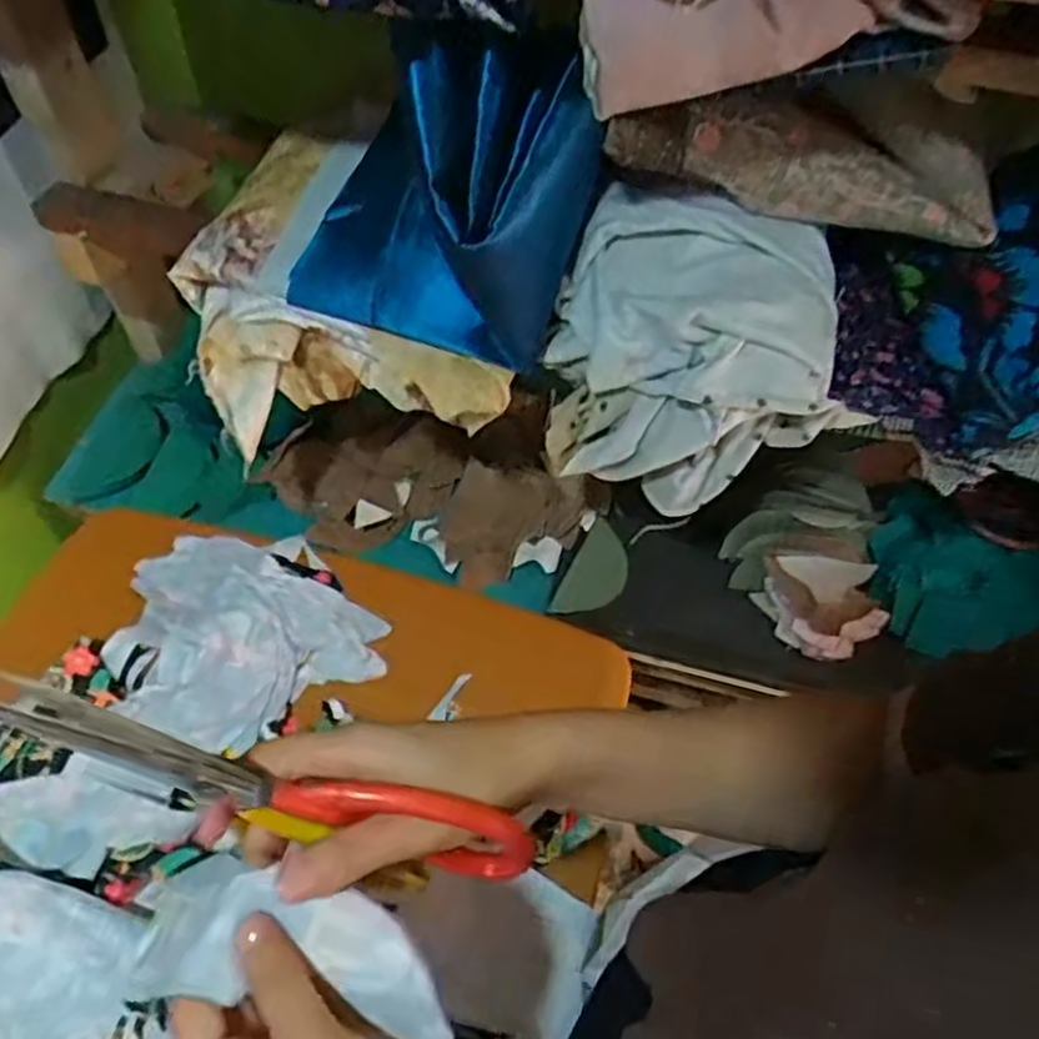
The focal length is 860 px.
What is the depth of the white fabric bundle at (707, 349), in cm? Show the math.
Endpoints: (686, 193), (686, 516)
Physical span ≈ 22.3 cm
Span in pixels = 516 - 193 = 323 px
Depth = focal length × physical span / span in pixels = 860 × 22.3 / 323 = 59.4 cm
